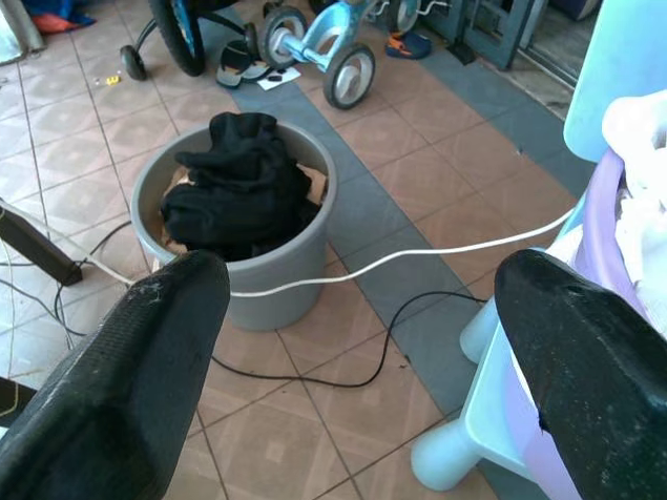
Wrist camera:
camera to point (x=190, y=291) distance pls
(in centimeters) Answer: approximately 7.7 centimeters
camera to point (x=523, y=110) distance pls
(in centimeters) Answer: approximately 115.7 centimeters
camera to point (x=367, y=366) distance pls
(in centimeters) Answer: approximately 83.2 centimeters
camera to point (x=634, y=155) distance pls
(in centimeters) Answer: approximately 25.5 centimeters
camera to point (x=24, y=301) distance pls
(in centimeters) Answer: approximately 92.8 centimeters
